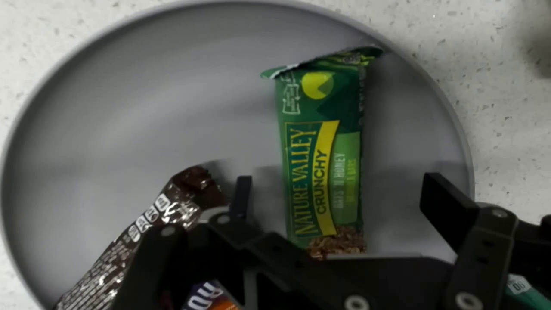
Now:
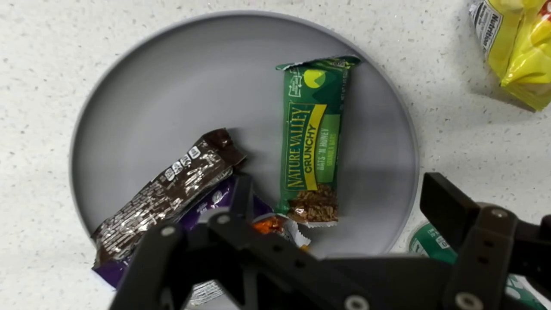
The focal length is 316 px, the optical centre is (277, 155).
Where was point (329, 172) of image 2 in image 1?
[350, 210]
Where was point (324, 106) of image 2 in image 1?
[336, 122]
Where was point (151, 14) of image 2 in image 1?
[78, 18]
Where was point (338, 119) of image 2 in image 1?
[358, 139]
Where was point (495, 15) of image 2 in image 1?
out of view
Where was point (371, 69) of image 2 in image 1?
[398, 61]
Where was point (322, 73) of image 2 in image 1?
[328, 76]
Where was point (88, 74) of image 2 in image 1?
[9, 110]
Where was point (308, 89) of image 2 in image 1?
[310, 101]
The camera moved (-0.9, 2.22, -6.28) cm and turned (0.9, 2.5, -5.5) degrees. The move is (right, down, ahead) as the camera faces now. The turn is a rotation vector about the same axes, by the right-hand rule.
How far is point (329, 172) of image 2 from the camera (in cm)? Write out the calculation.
Same point in image 1: (350, 210)
Lens distortion: small
Corrected for the turn = (350, 210) rotated by (-0.9, -2.5, 5.5) degrees = (330, 221)
Disparity in y = 221 - 172 = 49 px
Pixels from centre = 221 - 155 = 66 px
Depth = (focal length × move down - pixels from centre × move ahead) / disparity = (316 × 2.22 - 66 × (-6.28)) / 49 = (701.52 - (-414.48)) / 49 = 1116 / 49 = 22.8 cm
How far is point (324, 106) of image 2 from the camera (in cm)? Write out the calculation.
Same point in image 1: (336, 122)
Lens distortion: small
Corrected for the turn = (336, 122) rotated by (-0.9, -2.5, 5.5) degrees = (324, 132)
Disparity in y = 132 - 106 = 26 px
Pixels from centre = 132 - 155 = -23 px
Depth = (focal length × move down - pixels from centre × move ahead) / disparity = (316 × 2.22 - (-23) × (-6.28)) / 26 = (701.52 - 144.44) / 26 = 557.08 / 26 = 21.4 cm
